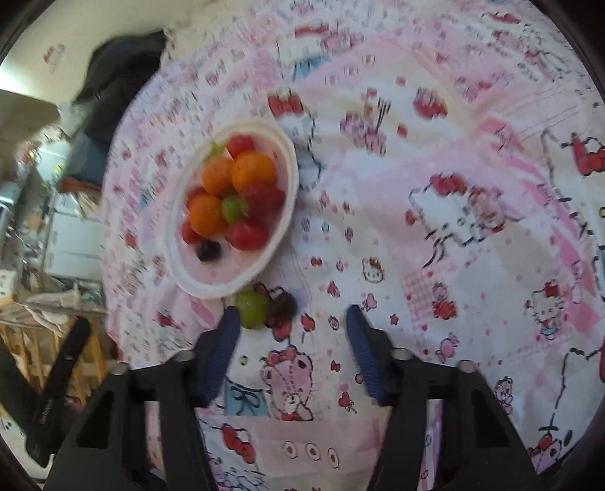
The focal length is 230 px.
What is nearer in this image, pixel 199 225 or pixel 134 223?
pixel 199 225

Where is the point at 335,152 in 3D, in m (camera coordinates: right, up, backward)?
(0.036, 0.083, -0.181)

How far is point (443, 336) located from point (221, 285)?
18.4 centimetres

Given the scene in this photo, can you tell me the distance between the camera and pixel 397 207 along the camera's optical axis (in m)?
0.134

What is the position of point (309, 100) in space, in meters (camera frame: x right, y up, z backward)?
(0.016, 0.145, -0.190)

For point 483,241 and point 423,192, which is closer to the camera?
point 483,241

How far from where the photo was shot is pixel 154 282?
0.299m

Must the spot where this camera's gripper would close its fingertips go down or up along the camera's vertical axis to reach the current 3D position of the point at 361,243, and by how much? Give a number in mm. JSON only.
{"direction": "up", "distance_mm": 42}

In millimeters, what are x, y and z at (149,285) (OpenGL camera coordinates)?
(-218, -52, -304)

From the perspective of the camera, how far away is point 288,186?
188mm

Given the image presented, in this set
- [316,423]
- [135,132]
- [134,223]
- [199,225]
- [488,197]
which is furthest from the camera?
[135,132]

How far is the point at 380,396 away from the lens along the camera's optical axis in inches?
2.54

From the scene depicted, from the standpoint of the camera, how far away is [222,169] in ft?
0.725

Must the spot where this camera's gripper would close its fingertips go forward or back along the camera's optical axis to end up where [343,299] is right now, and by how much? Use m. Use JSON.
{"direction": "forward", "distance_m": 0.029}

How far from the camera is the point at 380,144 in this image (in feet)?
0.523

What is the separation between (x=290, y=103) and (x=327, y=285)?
17.9cm

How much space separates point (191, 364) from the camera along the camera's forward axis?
72 mm

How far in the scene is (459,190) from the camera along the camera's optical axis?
0.113 meters

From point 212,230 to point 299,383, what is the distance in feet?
0.542

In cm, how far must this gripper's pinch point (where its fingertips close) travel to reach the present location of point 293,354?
5.5

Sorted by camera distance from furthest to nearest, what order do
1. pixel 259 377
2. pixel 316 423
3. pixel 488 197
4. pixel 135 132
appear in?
1. pixel 135 132
2. pixel 259 377
3. pixel 316 423
4. pixel 488 197

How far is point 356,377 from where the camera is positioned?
13.0cm

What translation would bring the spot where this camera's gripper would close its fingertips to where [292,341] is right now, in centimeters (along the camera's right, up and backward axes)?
(-0.2, -3.3, -4.1)

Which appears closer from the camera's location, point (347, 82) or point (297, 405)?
point (297, 405)

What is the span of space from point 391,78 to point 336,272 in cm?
17.5

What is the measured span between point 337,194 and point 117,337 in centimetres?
48.3

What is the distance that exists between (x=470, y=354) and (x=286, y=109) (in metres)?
0.258
